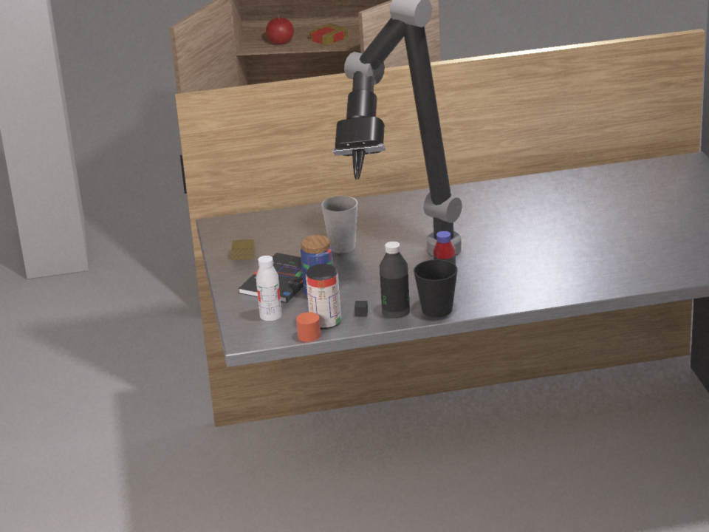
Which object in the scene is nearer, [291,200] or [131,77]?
[291,200]

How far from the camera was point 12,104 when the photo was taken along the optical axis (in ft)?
15.40

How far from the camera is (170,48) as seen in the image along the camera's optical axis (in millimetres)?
6666

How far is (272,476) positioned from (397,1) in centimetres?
131.1

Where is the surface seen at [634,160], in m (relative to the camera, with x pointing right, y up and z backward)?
(0.689, 0.260, -3.971)

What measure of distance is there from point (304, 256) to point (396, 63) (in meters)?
1.16

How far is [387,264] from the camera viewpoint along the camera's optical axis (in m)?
3.32

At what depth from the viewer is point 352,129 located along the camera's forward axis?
3319 mm

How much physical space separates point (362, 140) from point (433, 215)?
1.099 ft

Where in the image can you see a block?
(243, 249)

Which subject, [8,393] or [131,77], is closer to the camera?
[8,393]

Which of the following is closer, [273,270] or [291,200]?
[273,270]

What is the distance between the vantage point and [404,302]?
132.12 inches

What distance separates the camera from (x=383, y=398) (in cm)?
424.7

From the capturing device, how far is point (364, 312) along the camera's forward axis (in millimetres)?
3374

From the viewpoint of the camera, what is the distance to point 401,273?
3.32m

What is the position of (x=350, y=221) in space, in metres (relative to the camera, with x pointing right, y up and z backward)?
(-0.009, 0.100, -3.595)

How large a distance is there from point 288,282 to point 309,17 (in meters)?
1.42
